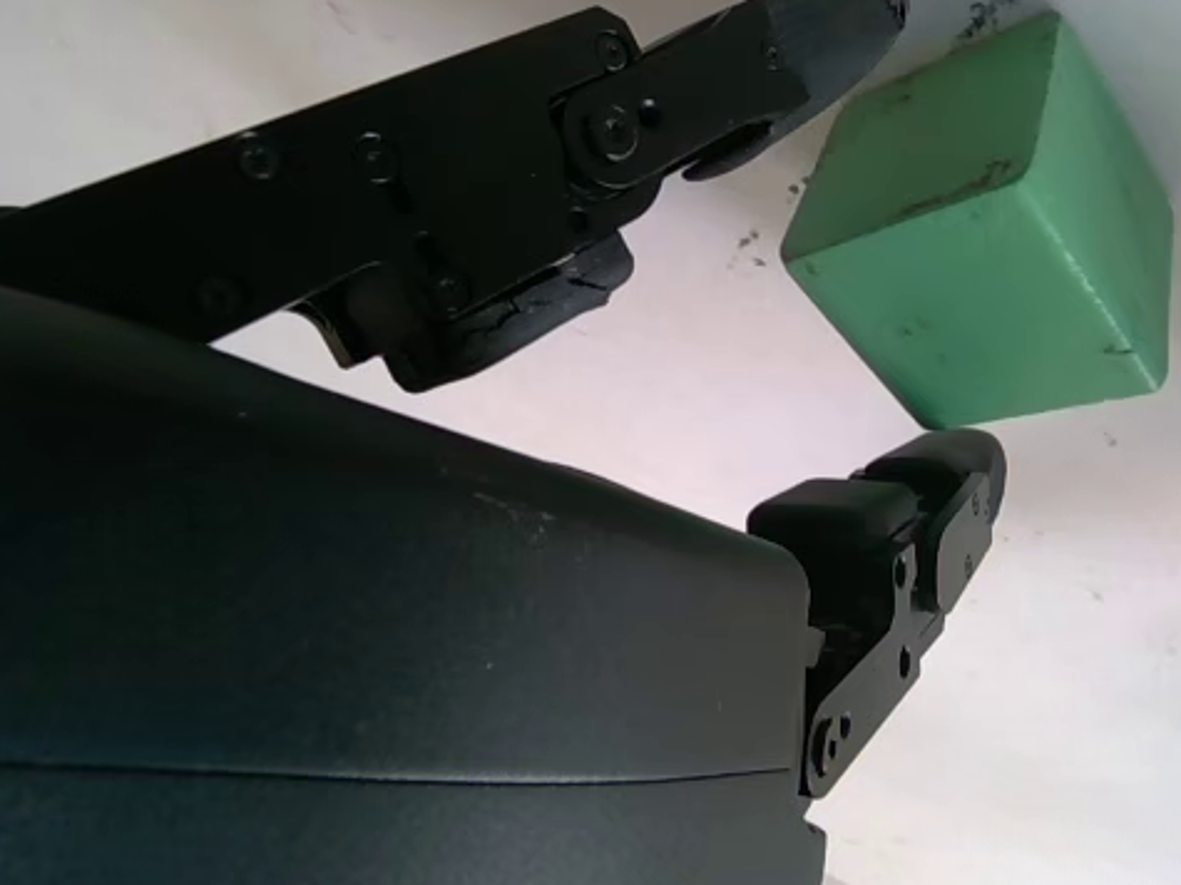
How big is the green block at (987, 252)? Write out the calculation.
True size ≈ 6.8 cm
Edges: (902, 77), (1061, 406)
Size in pixels = √((1061 - 902)² + (406 - 77)²) = 365 px
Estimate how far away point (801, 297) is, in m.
0.244
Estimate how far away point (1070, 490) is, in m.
0.265
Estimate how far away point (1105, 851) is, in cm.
45.4
